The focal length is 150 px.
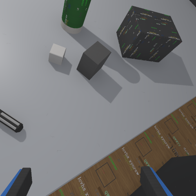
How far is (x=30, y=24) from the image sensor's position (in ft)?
0.974

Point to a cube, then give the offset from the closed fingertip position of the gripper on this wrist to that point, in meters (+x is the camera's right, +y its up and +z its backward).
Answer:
(57,54), offset (-0.062, 0.138, -0.136)

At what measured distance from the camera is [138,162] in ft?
3.004

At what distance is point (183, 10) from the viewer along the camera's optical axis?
1.881ft

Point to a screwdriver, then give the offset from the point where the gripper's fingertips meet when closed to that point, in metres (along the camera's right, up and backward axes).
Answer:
(0, 115), offset (-0.122, 0.039, -0.072)

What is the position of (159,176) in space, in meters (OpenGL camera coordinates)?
(0.333, -0.427, -0.855)

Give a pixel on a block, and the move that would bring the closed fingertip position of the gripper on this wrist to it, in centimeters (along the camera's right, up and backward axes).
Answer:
(93,60), offset (0.2, 12.5, -12.7)

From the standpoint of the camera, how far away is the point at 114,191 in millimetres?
797

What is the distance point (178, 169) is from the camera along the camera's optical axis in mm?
819

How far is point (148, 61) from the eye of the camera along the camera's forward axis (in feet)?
1.242

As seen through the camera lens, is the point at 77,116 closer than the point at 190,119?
Yes

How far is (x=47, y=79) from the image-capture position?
0.851 feet

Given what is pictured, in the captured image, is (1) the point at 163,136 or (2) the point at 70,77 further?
(1) the point at 163,136

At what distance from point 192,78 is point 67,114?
346mm

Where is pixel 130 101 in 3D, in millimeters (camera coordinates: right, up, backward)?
(64, -7, -306)

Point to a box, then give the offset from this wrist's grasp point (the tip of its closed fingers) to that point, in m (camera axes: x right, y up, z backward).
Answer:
(147, 35), offset (0.103, 0.183, -0.176)

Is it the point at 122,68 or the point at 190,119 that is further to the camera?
the point at 190,119

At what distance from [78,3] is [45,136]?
23.4 cm

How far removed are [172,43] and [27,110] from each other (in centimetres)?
31.4

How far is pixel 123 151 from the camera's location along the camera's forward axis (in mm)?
907

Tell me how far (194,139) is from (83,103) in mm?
1181
